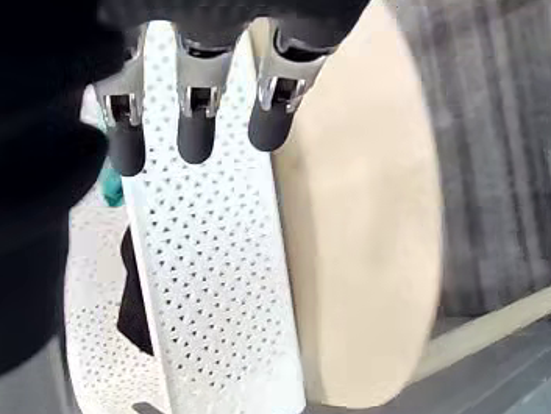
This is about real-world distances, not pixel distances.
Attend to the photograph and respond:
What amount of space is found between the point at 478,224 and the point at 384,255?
0.44 metres

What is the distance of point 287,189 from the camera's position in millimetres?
354

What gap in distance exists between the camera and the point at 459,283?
747 millimetres

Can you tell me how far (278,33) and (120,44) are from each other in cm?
4.6

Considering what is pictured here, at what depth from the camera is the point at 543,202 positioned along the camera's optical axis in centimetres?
64.4

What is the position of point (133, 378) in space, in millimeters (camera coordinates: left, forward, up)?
(163, 525, -198)

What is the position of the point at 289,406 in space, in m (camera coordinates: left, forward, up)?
(-0.010, 0.386, -0.159)

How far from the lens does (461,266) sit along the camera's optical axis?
2.424 ft

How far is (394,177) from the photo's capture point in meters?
0.30

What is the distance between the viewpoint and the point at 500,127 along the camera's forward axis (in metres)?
0.66

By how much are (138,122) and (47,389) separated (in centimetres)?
9.3

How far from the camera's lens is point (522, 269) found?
26.78 inches

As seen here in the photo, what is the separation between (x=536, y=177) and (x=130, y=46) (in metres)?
0.67

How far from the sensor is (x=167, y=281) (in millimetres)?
320

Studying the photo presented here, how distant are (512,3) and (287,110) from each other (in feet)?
1.89

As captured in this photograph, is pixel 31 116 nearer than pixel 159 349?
Yes

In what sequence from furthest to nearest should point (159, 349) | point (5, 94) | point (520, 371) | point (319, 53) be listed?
point (520, 371)
point (159, 349)
point (319, 53)
point (5, 94)

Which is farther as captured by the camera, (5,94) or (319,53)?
(319,53)

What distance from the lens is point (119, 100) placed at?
126mm

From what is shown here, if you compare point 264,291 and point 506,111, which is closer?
point 264,291

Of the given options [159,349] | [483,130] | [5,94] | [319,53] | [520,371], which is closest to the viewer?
[5,94]

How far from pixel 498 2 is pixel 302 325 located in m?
0.49

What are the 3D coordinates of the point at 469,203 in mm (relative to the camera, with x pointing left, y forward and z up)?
(-259, 710, 5)
